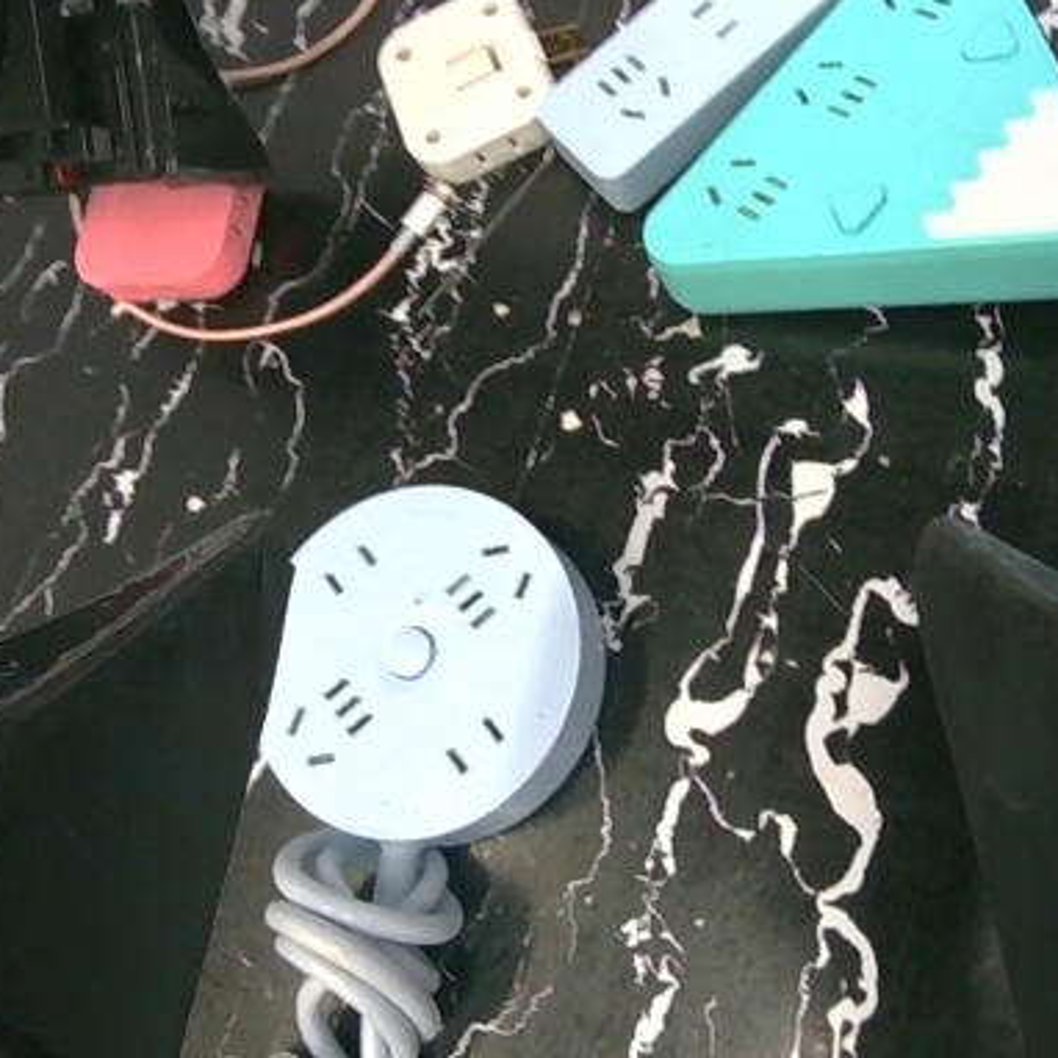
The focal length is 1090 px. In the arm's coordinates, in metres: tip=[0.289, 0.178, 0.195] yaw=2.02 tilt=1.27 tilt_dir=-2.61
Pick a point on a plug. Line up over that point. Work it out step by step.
Plug: at (463, 73)
Where the gripper would land: (769, 702)
Offset right in the image: about -0.091 m
Offset up in the image: about 0.218 m
Image right, in the arm's axes = (cos(yaw), sin(yaw)) = (cos(2.02), sin(2.02)) = (-0.434, 0.901)
Image up, in the arm's axes = (-sin(yaw), cos(yaw)) = (-0.901, -0.434)
Move = offset right * image right + offset up * image up = -0.091 * (-0.434, 0.901) + 0.218 * (-0.901, -0.434) = (-0.157, -0.177) m
New position = tip + move = (0.289, 0.178) + (-0.157, -0.177) = (0.132, 0.001) m
Length of the move = sqrt((-0.157)^2 + (-0.177)^2) = 0.237 m
Lined up before moving (within 0.02 m)? 0.237 >= 0.02, so no
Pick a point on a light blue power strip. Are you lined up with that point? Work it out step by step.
Light blue power strip: at (918, 159)
Where the gripper would land: (769, 702)
Offset right in the image: about 0.057 m
Offset up in the image: about 0.143 m
Image right, in the arm's axes = (cos(yaw), sin(yaw)) = (cos(2.02), sin(2.02)) = (-0.434, 0.901)
Image up, in the arm's axes = (-sin(yaw), cos(yaw)) = (-0.901, -0.434)
Move = offset right * image right + offset up * image up = 0.057 * (-0.434, 0.901) + 0.143 * (-0.901, -0.434) = (-0.154, -0.011) m
New position = tip + move = (0.289, 0.178) + (-0.154, -0.011) = (0.135, 0.167) m
Length of the move = sqrt((-0.154)^2 + (-0.011)^2) = 0.154 m
Lined up (within 0.02 m)? 0.154 >= 0.02, so no
